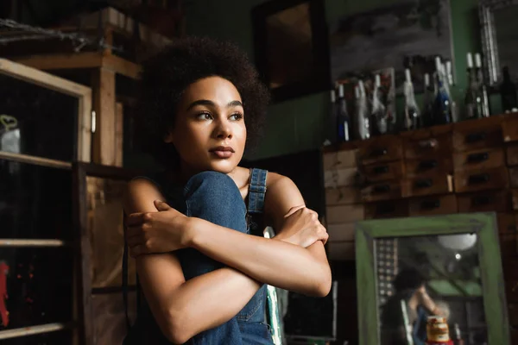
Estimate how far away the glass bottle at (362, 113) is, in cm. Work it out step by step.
Endpoints: (359, 79), (363, 139)
Actual span: about 32.5 cm
Span in pixels = sqrt((363 - 359)^2 + (139 - 79)^2) = 60 px
Focal length: about 480 px
Distance = focal length * actual span / span in pixels = 480 * 32.5 / 60 = 260.0 cm
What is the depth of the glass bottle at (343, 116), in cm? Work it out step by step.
Endpoints: (341, 83), (343, 141)
Actual span: about 32.5 cm
Span in pixels = sqrt((343 - 341)^2 + (141 - 83)^2) = 58 px
Distance = focal length * actual span / span in pixels = 480 * 32.5 / 58 = 269.0 cm
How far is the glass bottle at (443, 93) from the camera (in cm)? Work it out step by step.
Endpoints: (439, 56), (442, 123)
Actual span: about 33.2 cm
Span in pixels = sqrt((442 - 439)^2 + (123 - 56)^2) = 67 px
Distance = focal length * actual span / span in pixels = 480 * 33.2 / 67 = 237.9 cm
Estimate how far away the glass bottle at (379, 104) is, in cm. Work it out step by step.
Endpoints: (376, 73), (379, 134)
Actual span: about 32.8 cm
Span in pixels = sqrt((379 - 376)^2 + (134 - 73)^2) = 61 px
Distance = focal length * actual span / span in pixels = 480 * 32.8 / 61 = 258.1 cm
